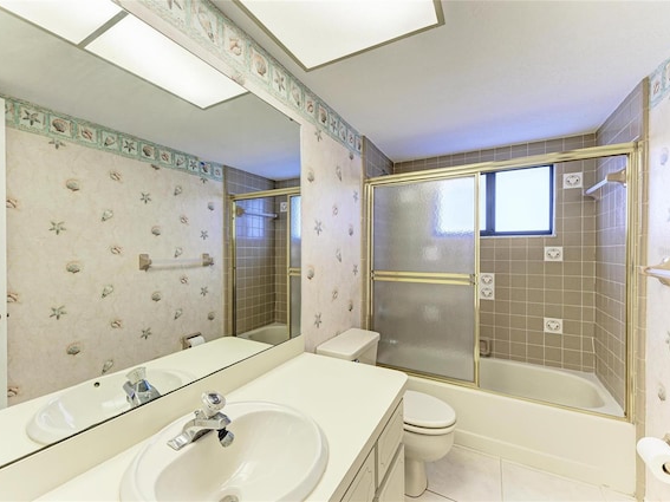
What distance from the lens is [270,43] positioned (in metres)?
1.24

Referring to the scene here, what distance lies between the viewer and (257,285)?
1.29 m

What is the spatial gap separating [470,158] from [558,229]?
3.01 feet

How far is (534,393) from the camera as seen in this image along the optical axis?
2.32 m

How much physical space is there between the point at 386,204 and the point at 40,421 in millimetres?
2062

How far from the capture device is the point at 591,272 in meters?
2.25

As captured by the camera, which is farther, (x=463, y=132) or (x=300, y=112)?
(x=463, y=132)

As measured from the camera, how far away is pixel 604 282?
208cm

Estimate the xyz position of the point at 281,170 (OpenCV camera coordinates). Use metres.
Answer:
(-0.27, -0.40, 1.39)

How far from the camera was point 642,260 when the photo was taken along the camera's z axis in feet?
5.08

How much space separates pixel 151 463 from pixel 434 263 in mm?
1807

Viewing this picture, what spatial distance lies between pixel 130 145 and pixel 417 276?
180cm

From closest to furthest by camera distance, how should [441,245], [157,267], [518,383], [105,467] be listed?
[105,467], [157,267], [441,245], [518,383]

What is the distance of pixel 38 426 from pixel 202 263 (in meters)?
0.57

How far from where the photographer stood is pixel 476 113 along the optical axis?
193cm

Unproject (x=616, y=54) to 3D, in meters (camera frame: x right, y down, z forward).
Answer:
(1.29, -0.90, 1.36)

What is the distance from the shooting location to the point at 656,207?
4.78ft

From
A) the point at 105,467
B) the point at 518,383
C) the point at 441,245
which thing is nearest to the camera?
the point at 105,467

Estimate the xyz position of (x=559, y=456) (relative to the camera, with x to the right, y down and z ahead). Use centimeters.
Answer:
(128, 117, 167)

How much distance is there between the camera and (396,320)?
217cm

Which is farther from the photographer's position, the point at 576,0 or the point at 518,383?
the point at 518,383

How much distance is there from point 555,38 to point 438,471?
226cm

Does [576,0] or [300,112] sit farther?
[300,112]
